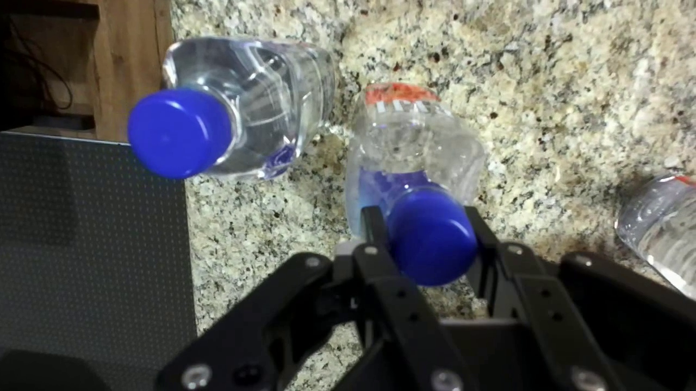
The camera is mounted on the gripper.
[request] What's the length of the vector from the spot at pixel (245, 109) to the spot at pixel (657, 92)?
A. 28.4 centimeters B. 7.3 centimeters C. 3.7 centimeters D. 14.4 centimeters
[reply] A
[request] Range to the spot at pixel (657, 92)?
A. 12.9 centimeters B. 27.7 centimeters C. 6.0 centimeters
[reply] B
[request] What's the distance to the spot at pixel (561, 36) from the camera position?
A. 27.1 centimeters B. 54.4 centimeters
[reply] A
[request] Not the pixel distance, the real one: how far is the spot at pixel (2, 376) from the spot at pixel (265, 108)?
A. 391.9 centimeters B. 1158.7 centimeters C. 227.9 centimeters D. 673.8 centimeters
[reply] C
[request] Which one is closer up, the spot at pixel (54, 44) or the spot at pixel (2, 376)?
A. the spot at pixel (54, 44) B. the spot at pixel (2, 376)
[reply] A
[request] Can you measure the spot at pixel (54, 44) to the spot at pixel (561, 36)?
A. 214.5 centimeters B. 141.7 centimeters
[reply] B
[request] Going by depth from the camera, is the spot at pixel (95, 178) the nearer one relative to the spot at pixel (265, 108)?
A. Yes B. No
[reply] B
